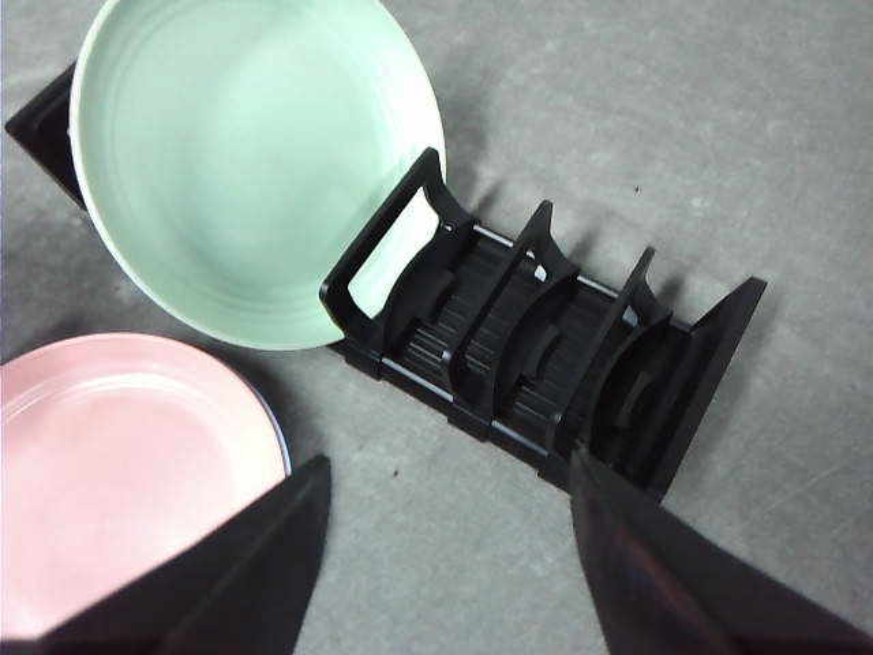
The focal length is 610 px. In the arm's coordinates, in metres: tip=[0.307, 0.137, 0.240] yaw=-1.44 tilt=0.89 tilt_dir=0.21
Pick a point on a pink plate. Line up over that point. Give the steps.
Pink plate: pixel (138, 442)
Spot straight below the gripper: (485, 593)
Error right in the image ~ -0.189 m
Error up in the image ~ 0.076 m
Image right, in the arm's axes = (cos(yaw), sin(yaw)) = (cos(-1.44), sin(-1.44)) = (0.130, -0.991)
Image up, in the arm's axes = (-sin(yaw), cos(yaw)) = (0.991, 0.130)
Move = error right * image right + error up * image up = -0.189 * (0.130, -0.991) + 0.076 * (0.991, 0.130) = (0.051, 0.197) m
Target = tip + move = (0.307, 0.137) + (0.051, 0.197) = (0.358, 0.334) m
Length of the move = sqrt(0.051**2 + 0.197**2) = 0.203 m
Lined up already (within 0.02 m)? 0.203 >= 0.02, so no
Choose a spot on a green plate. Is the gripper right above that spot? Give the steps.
Green plate: pixel (243, 130)
Spot straight below the gripper: (485, 593)
Error right in the image ~ -0.116 m
Error up in the image ~ 0.210 m
Image right, in the arm's axes = (cos(yaw), sin(yaw)) = (cos(-1.44), sin(-1.44)) = (0.130, -0.991)
Image up, in the arm's axes = (-sin(yaw), cos(yaw)) = (0.991, 0.130)
Move = error right * image right + error up * image up = -0.116 * (0.130, -0.991) + 0.210 * (0.991, 0.130) = (0.193, 0.142) m
Target = tip + move = (0.307, 0.137) + (0.193, 0.142) = (0.500, 0.279) m
Length of the move = sqrt(0.193**2 + 0.142**2) = 0.240 m
Lined up (within 0.02 m)? 0.240 >= 0.02, so no
